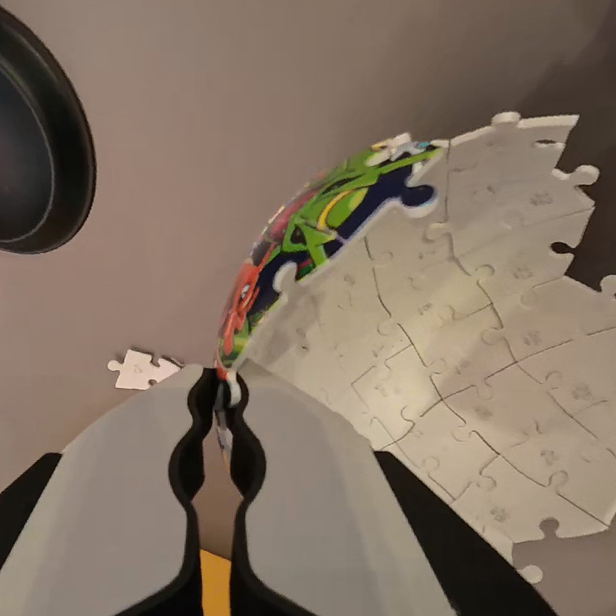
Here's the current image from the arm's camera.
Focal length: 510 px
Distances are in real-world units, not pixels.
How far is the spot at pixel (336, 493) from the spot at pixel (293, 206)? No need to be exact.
The distance is about 0.06 m.
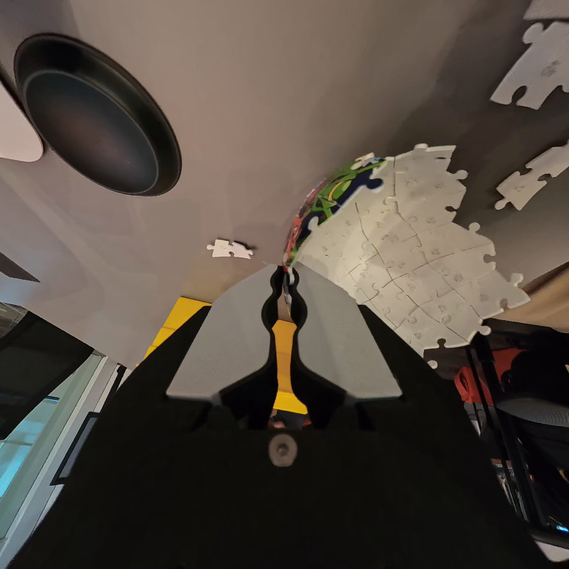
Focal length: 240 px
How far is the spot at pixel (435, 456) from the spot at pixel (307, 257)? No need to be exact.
The distance is about 0.13 m.
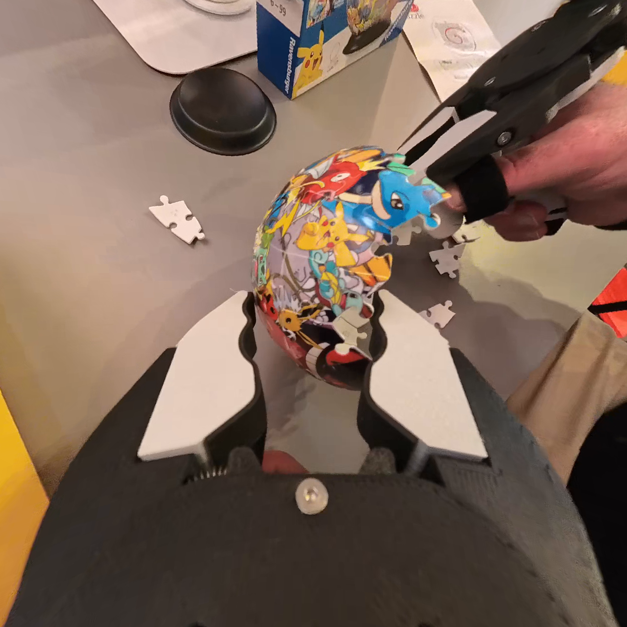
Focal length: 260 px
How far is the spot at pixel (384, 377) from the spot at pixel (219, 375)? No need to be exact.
The distance is about 0.05 m.
